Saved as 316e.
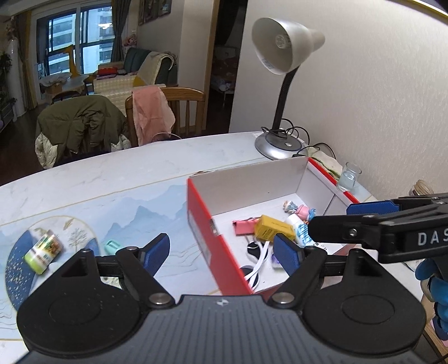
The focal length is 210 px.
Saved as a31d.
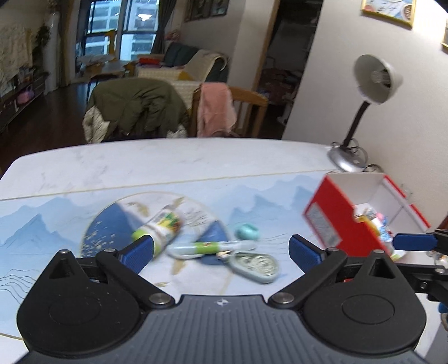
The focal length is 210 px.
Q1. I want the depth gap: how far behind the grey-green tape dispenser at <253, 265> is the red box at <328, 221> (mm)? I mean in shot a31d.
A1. 58 mm

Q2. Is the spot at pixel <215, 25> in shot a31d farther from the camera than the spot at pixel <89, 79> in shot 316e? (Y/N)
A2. N

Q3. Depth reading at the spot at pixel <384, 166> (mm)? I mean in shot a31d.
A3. 706 mm

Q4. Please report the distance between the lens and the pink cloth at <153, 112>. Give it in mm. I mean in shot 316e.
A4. 1031 mm

